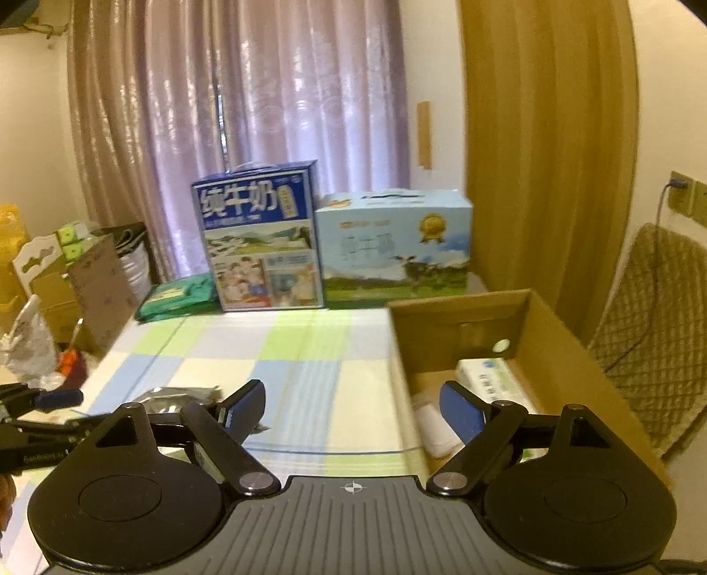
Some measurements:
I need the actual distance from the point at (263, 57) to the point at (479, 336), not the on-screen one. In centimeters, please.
142.5
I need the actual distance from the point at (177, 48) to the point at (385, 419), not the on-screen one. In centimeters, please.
169.9
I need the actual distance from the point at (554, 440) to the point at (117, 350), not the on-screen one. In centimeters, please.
73.8
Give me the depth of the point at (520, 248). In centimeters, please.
70.4
